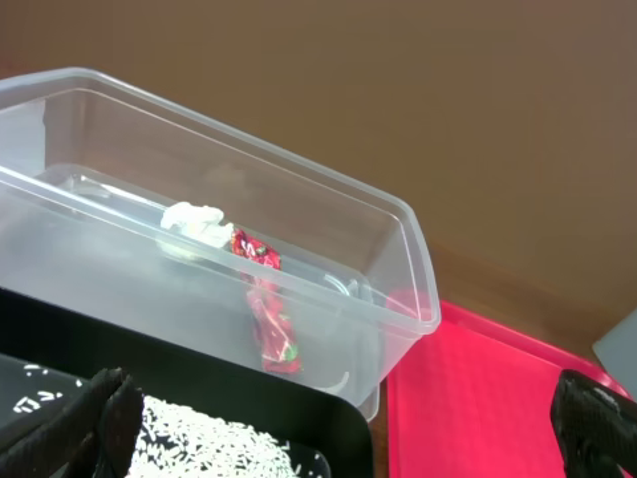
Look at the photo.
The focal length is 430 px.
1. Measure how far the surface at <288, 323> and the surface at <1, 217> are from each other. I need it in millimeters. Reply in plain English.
Between the surface at <288, 323> and the surface at <1, 217>, the distance is 168 millimeters.
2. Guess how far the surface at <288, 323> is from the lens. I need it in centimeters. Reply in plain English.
The camera is separated from the surface at <288, 323> by 26.2 centimeters.
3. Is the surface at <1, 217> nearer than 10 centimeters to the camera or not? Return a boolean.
false
